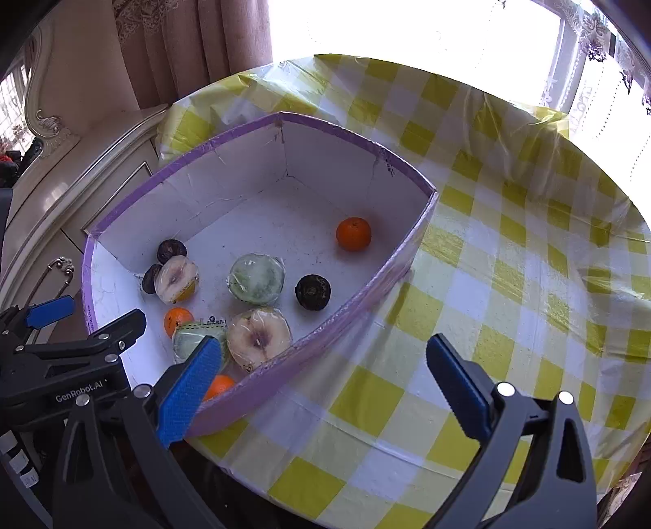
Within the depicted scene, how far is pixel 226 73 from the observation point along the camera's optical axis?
0.361 meters

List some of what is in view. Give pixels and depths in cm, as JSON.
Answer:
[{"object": "yellow checked tablecloth", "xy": [509, 244], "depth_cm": 32.0}]

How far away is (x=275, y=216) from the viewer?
345mm

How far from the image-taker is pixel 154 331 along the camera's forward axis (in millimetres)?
253

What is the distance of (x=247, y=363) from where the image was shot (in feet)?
0.702

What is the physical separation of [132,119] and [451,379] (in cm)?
72.5

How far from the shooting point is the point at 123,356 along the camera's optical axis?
0.164 metres

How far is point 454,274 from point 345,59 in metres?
0.439

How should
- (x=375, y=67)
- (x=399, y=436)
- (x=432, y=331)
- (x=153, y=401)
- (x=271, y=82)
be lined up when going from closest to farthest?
(x=153, y=401) → (x=399, y=436) → (x=432, y=331) → (x=271, y=82) → (x=375, y=67)

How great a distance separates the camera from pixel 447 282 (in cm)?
28.9

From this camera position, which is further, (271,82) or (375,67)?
(375,67)

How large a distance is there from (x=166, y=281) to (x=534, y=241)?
0.567 meters

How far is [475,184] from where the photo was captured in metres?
0.396

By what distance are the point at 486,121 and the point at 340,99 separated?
276 millimetres

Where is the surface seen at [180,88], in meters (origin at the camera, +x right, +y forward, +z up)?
(-0.315, 0.374, 0.389)

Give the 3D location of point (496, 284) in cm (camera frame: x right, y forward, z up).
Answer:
(23.4, 28.4, -2.2)

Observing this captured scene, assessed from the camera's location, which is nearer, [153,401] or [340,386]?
[153,401]

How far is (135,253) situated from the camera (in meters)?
0.269
